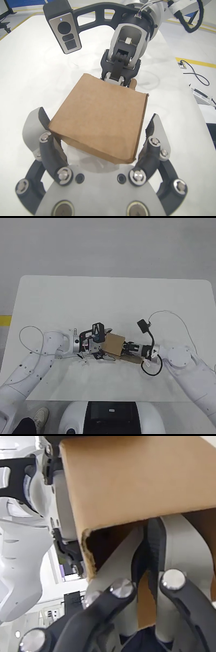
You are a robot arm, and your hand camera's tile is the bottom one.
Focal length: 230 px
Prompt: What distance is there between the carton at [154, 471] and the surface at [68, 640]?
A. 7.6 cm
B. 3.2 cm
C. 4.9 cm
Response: A

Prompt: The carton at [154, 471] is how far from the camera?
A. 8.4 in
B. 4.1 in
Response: B

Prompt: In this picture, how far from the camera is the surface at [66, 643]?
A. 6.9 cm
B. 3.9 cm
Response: A

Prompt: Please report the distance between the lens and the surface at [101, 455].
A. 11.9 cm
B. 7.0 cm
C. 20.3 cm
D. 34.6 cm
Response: A

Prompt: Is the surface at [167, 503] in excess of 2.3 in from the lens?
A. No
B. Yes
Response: B

